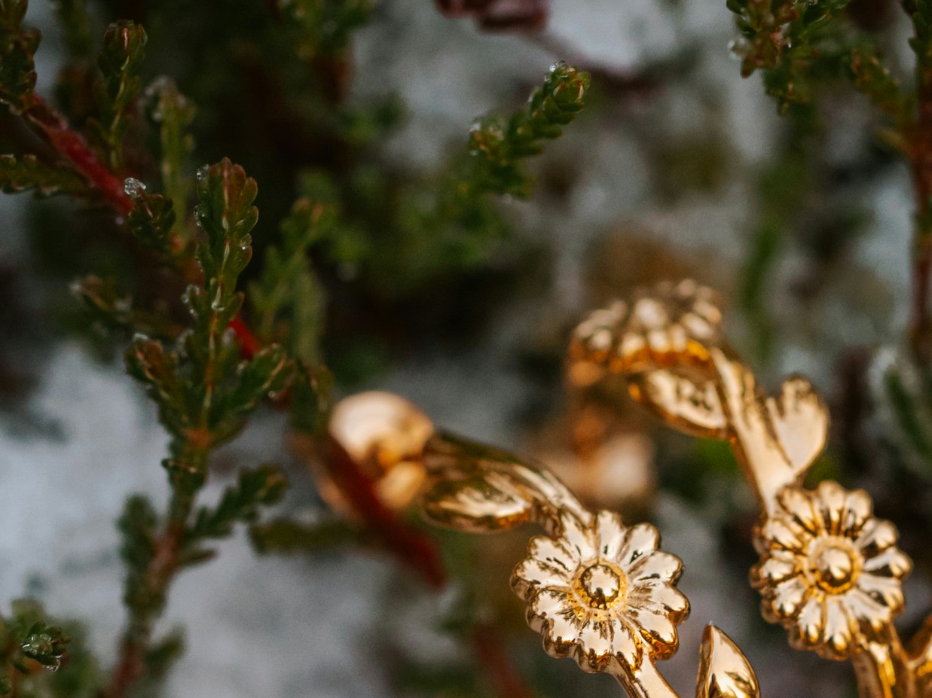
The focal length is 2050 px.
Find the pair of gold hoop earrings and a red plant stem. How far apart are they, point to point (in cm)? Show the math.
Pair of gold hoop earrings: at (641, 622), depth ≈ 6.9 cm
Red plant stem: at (924, 196), depth ≈ 7.4 cm
Difference across the image ≈ 1.8 cm
Depth difference = 7.4 - 6.9 = 0.5 cm
Total distance = sqrt(difference across the image^2 + depth difference^2) = sqrt(1.8^2 + 0.5^2) = 1.9 cm
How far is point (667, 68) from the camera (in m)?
0.090
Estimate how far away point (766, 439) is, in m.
0.074
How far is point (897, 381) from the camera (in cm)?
7.9
